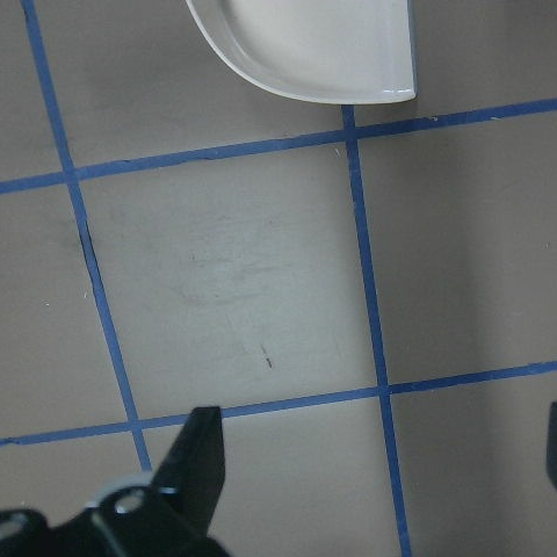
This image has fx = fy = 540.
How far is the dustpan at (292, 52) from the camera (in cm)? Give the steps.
True span ≈ 15.4 cm
Edges: (216, 52), (411, 52)
Span in pixels = 411 - 216 = 195 px
Distance from the camera = focal length * true span / span in pixels = 540 * 15.4 / 195 = 42.6 cm
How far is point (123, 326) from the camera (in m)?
0.495
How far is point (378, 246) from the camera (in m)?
0.481
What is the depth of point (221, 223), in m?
0.474
